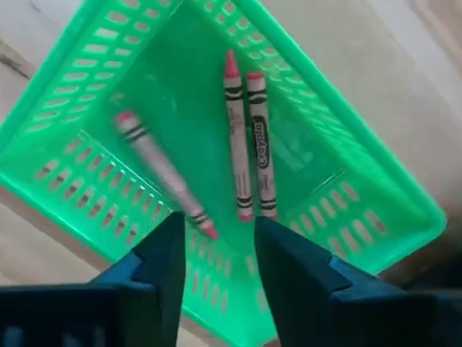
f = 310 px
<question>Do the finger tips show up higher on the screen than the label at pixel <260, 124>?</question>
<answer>No.</answer>
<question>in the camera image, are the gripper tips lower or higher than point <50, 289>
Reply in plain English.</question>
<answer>In the camera image, the gripper tips appear higher than point <50, 289>.</answer>
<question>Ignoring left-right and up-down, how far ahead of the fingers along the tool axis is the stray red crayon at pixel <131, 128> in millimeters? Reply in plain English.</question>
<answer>Along the tool axis, the stray red crayon at pixel <131, 128> sits beyond the tool tip by 67 millimetres.</answer>
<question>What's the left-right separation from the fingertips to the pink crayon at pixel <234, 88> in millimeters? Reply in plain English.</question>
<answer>Laterally, the pink crayon at pixel <234, 88> lies away from the gripper tips by 6 millimetres to the right.</answer>
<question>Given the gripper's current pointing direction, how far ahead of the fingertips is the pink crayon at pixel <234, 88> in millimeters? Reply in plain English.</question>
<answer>In the pointing direction, the distance still to close between the jaws and the pink crayon at pixel <234, 88> is 60 millimetres.</answer>
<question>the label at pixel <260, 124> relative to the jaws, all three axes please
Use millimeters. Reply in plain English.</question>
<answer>For the tool tip to get to the label at pixel <260, 124>, move it 20 millimetres to the right, 24 millimetres up and 62 millimetres forward.</answer>
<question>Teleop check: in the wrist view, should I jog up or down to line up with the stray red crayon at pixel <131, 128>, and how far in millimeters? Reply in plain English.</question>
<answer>The TCP, moving up or down in the tool frame to center on the stray red crayon at pixel <131, 128>, needs to go 20 millimetres up.</answer>
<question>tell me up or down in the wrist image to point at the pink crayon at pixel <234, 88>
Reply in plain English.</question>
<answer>In image space, the end effector points at the pink crayon at pixel <234, 88> after moving up.</answer>
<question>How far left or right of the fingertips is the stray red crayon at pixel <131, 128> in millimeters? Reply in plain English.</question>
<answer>Relative to the jaws, the side-to-side position of the stray red crayon at pixel <131, 128> is 46 millimetres to the left.</answer>
